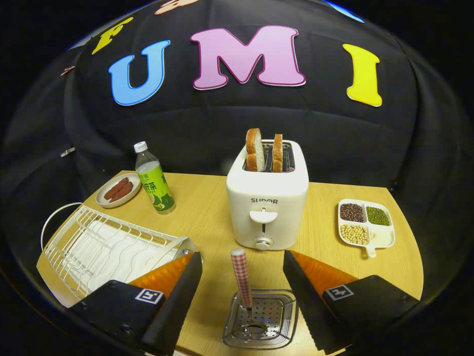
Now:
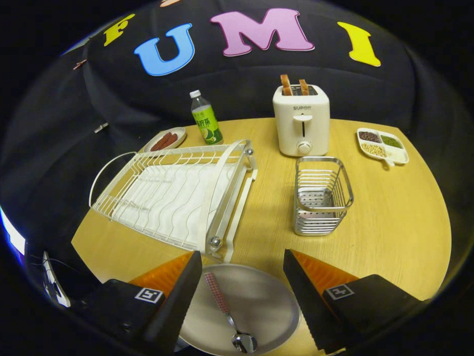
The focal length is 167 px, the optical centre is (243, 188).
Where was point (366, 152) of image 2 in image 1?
[344, 239]
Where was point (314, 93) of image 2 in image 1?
[290, 162]
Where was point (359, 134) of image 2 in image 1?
[340, 210]
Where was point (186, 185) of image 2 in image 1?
[126, 263]
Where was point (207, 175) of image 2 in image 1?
[146, 254]
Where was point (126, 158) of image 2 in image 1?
[89, 190]
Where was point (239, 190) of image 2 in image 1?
hidden
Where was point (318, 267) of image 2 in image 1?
on the gripper
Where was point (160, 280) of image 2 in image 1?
on the gripper
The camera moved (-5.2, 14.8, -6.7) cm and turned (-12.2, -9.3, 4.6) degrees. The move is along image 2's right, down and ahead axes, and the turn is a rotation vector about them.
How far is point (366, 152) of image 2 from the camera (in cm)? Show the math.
Match in image 1: (344, 239)
Lens distortion: too large to triangulate
Estimated depth ≈ 32.2 cm
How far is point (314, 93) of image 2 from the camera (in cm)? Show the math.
Match in image 1: (290, 162)
Lens distortion: too large to triangulate
Estimated depth ≈ 31.5 cm
